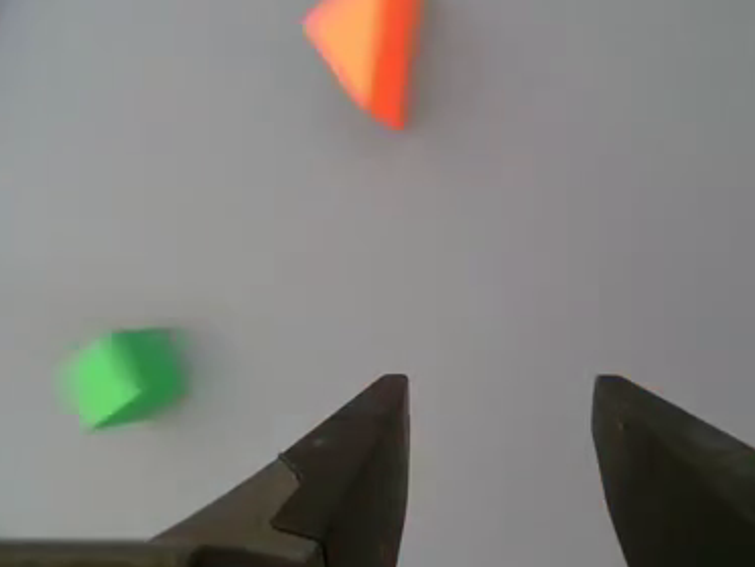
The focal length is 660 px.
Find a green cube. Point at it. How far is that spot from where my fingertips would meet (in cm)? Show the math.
Where the fingertips would meet: at (502, 414), depth ≈ 11.0 cm
Green cube: at (120, 374), depth ≈ 25.9 cm
Ahead = object depth - fingertip depth = 25.9 - 11.0 = 14.9 cm
Right of the fingertips ≈ -13.7 cm
Down from the fingertips ≈ 1.1 cm
Distance = √(ahead² + right² + down²) = √(14.9² + (-13.7)² + 1.1²) = 20.3 cm
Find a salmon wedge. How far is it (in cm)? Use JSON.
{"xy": [368, 29], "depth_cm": 23.2}
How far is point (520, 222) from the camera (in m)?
0.244
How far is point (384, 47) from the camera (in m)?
0.238
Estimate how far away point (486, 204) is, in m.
0.248
